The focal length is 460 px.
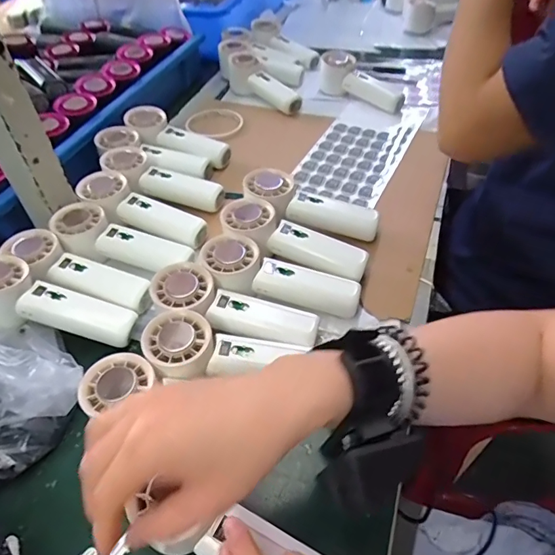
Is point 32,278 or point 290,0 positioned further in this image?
point 290,0

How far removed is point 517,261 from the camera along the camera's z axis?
57.9 centimetres

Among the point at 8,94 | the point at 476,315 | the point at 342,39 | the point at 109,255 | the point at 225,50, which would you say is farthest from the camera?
the point at 342,39

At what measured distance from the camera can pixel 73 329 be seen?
0.43 meters

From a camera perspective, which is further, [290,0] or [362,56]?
[290,0]

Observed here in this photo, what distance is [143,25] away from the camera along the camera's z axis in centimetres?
85.8

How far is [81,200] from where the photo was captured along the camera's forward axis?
52.8 centimetres

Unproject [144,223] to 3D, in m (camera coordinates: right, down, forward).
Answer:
(-0.153, -0.062, 0.529)

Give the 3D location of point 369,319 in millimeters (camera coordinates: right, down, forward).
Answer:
(90, 41, 451)

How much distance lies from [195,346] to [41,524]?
0.560 feet

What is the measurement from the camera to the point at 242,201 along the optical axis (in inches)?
19.76

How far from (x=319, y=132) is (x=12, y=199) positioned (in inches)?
17.65

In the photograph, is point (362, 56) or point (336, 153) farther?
point (362, 56)

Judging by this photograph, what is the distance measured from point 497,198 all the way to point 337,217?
0.24 meters

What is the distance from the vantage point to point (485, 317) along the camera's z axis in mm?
335

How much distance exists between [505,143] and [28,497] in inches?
20.70

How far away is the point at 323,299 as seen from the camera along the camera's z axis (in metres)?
0.44

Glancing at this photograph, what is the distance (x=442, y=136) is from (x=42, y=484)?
0.49 meters

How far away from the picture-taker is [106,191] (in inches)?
20.94

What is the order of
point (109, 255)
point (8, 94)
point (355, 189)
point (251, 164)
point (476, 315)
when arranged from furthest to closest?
1. point (251, 164)
2. point (355, 189)
3. point (109, 255)
4. point (8, 94)
5. point (476, 315)

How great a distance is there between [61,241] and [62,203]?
0.171 feet

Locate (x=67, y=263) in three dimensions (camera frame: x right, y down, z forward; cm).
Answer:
(-21.6, -1.4, 47.3)

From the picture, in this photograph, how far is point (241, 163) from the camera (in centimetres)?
66.8
